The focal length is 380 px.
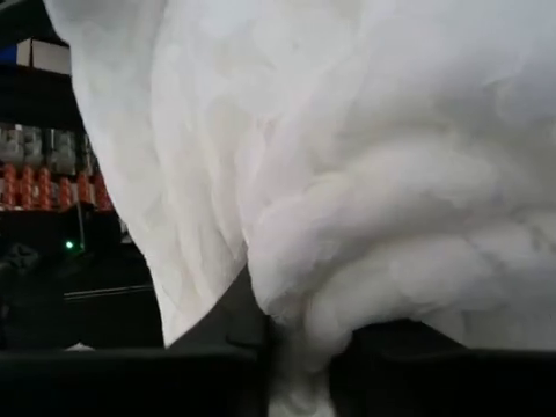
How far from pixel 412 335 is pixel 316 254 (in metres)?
0.02

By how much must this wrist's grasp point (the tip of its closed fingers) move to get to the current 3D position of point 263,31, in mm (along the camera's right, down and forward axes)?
(-9, -74, 7)

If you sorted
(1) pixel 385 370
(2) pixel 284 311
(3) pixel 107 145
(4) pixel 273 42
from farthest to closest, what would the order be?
(3) pixel 107 145
(4) pixel 273 42
(2) pixel 284 311
(1) pixel 385 370

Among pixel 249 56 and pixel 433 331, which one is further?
pixel 249 56

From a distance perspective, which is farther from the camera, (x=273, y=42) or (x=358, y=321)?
(x=273, y=42)

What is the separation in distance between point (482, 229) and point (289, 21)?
0.254 ft

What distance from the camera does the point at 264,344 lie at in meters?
0.06

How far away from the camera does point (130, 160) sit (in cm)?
16.0

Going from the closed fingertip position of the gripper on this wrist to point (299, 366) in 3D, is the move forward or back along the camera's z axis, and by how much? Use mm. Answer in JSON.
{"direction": "back", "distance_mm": 29}

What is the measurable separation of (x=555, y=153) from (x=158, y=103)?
0.13 m

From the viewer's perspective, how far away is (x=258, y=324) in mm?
65

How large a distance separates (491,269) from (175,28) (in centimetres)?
13.5

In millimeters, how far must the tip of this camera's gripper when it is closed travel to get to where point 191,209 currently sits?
48

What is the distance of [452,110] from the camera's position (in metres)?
0.08

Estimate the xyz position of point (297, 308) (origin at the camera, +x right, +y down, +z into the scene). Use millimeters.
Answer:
(4, 21, 78)

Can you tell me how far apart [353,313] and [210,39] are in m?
0.11

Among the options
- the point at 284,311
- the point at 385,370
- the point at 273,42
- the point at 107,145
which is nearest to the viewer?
the point at 385,370

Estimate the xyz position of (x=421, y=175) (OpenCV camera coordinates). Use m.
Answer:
(0.029, -0.007, 0.078)

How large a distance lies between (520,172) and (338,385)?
0.06 metres

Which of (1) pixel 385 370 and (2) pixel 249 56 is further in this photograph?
(2) pixel 249 56

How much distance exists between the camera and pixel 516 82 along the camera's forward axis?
0.08m

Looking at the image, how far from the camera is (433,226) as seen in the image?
7.9cm

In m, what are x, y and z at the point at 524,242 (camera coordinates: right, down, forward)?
(0.051, 0.007, 0.080)

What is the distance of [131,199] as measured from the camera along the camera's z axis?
15.6cm

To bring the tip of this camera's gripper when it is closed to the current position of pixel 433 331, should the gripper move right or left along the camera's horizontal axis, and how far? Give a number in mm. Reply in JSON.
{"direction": "right", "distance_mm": 22}

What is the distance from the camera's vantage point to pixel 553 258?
0.08m

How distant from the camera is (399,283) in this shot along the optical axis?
77mm
